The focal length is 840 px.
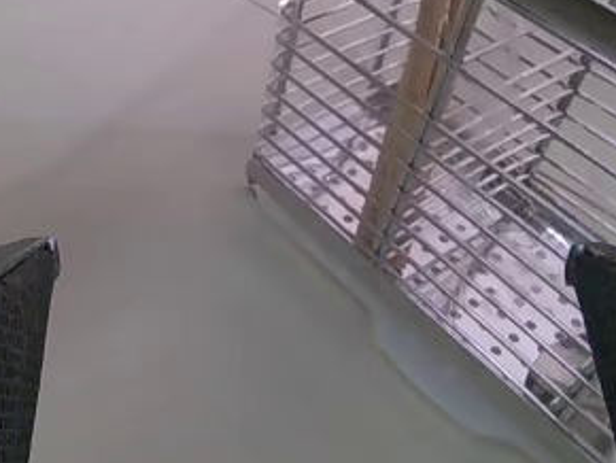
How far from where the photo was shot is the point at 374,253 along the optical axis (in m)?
0.290

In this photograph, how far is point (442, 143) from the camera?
0.842ft

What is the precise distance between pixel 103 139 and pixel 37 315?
25.1 cm

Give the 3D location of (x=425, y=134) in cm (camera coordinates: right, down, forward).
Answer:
(3.4, -2.9, 25.5)

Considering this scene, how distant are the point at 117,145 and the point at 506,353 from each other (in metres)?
0.166

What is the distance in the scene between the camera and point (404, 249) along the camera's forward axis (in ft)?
0.940

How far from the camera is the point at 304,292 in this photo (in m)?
0.299

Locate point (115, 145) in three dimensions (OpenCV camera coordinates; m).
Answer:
(-0.078, -0.035, 0.331)

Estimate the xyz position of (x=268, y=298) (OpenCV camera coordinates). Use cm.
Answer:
(-1.4, 2.3, 29.4)

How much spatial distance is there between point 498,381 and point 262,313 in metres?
0.078

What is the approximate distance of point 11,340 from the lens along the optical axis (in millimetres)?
81

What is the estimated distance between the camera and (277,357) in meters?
0.278

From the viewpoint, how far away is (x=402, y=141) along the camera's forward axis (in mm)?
263

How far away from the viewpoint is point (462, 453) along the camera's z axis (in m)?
0.269

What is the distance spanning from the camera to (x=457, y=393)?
0.279 m
